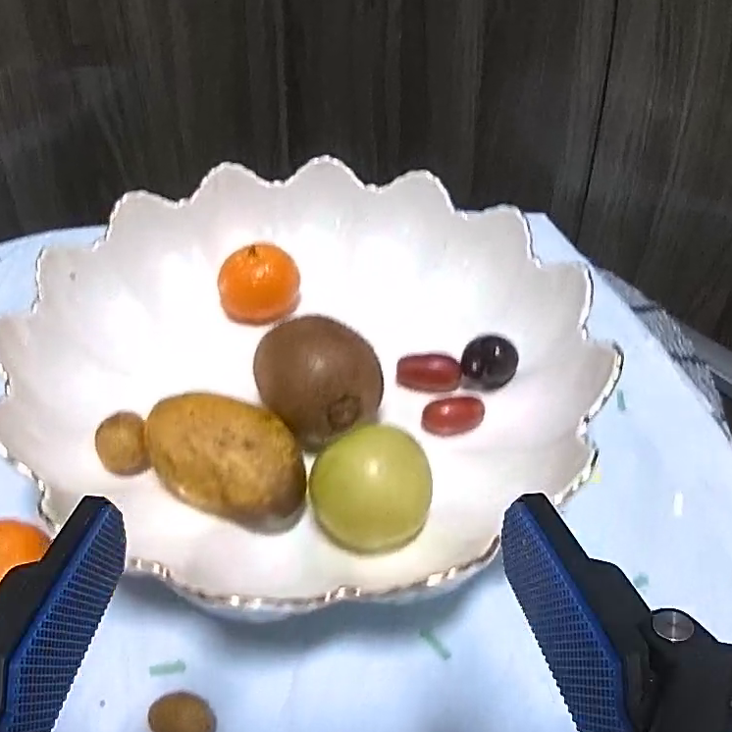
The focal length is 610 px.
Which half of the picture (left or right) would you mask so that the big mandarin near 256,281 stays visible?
right
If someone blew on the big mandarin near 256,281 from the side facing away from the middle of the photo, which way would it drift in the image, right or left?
right
